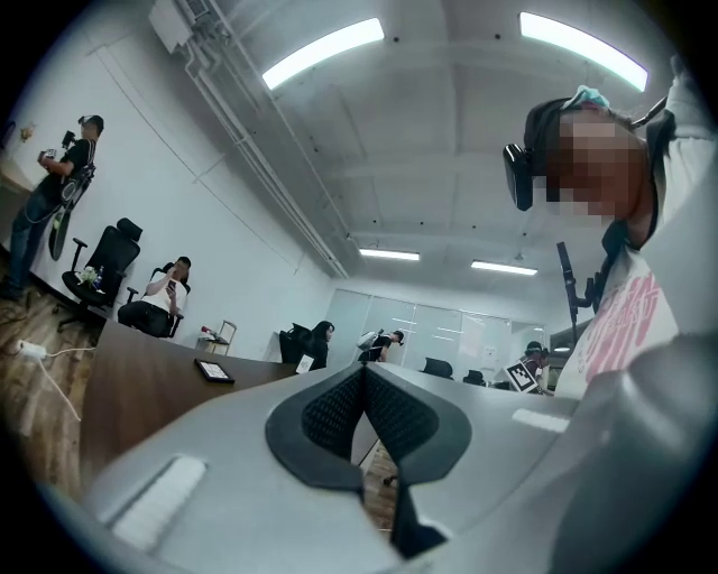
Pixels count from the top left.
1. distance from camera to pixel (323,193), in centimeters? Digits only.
325.5
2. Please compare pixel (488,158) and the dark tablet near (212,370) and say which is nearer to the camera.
dark tablet near (212,370)
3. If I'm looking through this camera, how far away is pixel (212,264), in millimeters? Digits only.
1952
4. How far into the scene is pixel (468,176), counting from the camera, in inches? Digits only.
85.3
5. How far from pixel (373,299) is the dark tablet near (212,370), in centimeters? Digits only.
377.4
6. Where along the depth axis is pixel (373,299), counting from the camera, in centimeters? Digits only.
413.6
